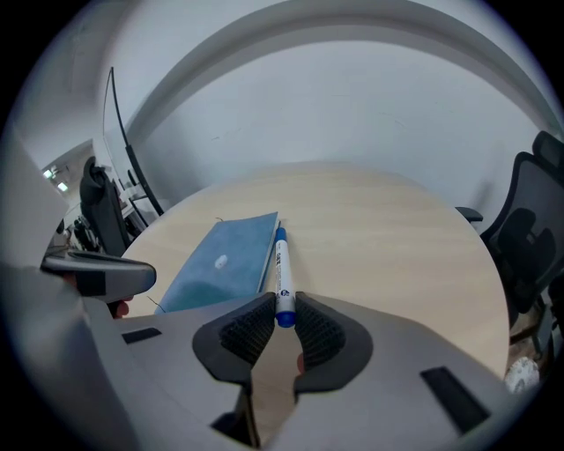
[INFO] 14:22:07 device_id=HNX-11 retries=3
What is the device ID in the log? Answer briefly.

HNX-11

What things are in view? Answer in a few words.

Notebook, marker, table, chairs, gripper

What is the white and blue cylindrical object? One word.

Marker

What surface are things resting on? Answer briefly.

A light wooden table

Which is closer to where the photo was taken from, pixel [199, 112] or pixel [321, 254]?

pixel [321, 254]

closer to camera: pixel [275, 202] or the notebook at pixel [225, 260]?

the notebook at pixel [225, 260]

